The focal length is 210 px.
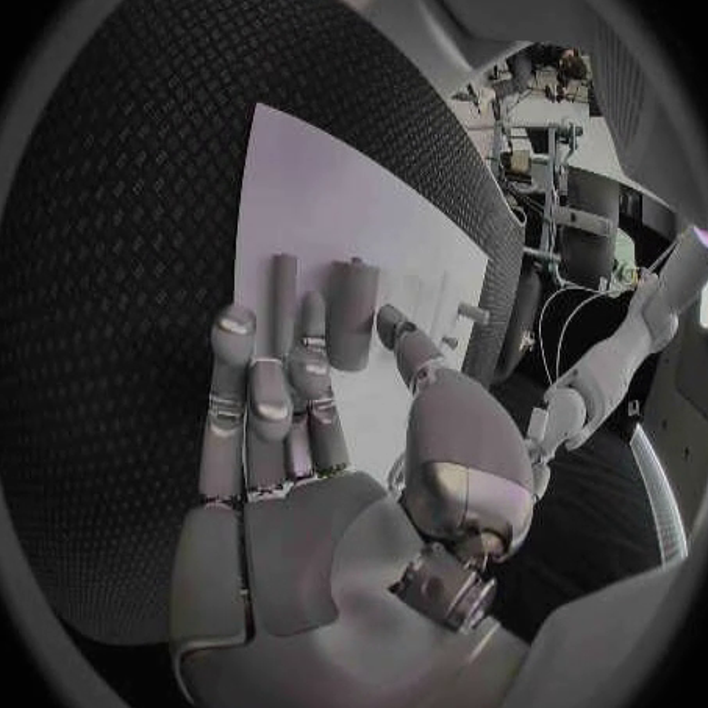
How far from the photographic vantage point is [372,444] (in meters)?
0.25

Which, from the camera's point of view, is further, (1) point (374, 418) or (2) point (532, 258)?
(2) point (532, 258)

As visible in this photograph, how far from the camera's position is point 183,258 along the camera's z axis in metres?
0.09

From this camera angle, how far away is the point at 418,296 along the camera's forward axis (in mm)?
213

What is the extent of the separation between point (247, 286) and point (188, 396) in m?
0.07

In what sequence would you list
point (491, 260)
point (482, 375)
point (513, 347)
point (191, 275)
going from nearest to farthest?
1. point (191, 275)
2. point (491, 260)
3. point (482, 375)
4. point (513, 347)

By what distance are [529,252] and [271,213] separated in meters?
1.15

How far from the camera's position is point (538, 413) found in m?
0.29

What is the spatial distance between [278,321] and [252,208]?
5.6 centimetres

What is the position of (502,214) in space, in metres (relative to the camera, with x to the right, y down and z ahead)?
(0.304, -0.227, 0.331)

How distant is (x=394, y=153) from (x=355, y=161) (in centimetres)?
4.7

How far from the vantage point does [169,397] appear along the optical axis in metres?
0.10

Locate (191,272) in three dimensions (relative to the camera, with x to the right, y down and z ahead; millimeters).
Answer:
(-92, -37, 95)

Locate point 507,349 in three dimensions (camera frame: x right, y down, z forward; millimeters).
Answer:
(941, -22, 1091)

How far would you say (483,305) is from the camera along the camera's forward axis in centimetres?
36.5

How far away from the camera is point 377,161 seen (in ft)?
0.46

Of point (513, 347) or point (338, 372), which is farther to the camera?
point (513, 347)

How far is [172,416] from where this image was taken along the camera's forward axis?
0.11 m

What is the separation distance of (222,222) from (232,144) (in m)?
0.04

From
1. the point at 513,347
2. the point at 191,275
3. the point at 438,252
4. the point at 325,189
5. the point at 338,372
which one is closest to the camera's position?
the point at 191,275

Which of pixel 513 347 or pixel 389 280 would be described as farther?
pixel 513 347

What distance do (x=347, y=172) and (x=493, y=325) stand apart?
47.8 centimetres

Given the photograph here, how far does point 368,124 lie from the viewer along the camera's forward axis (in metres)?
0.12
